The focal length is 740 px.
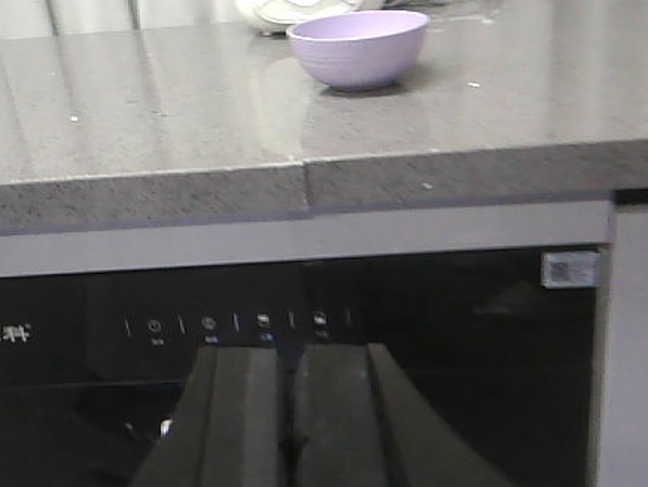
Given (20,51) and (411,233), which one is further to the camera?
(20,51)

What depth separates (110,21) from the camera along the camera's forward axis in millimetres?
1132

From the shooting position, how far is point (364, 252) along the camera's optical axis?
0.59 m

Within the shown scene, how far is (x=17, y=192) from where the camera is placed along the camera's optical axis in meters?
0.56

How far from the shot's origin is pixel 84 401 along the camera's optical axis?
66.9cm

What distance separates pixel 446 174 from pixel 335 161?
0.268 feet

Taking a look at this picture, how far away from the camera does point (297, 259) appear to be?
23.49 inches

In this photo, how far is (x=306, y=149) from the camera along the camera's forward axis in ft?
1.86

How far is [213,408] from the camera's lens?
0.10 m

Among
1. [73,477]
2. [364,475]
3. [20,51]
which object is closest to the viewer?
[364,475]

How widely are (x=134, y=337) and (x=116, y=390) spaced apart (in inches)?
2.40

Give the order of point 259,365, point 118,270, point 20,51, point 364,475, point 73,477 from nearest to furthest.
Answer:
1. point 364,475
2. point 259,365
3. point 118,270
4. point 73,477
5. point 20,51

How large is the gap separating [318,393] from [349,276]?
501 millimetres

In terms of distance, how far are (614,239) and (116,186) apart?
1.259 feet

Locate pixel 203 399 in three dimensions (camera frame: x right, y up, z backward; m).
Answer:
(-0.016, -0.021, -0.101)

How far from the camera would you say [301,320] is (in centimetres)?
62.4

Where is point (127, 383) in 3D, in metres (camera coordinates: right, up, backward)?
(-0.175, -0.125, -0.658)

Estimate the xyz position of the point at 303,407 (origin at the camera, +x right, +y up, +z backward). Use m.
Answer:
(-0.003, -0.022, -0.101)

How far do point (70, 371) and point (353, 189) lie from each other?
308 mm

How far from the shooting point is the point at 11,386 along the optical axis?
663 millimetres

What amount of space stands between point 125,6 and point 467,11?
52.2 cm

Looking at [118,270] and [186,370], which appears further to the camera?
[186,370]

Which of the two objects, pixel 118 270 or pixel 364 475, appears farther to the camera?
pixel 118 270
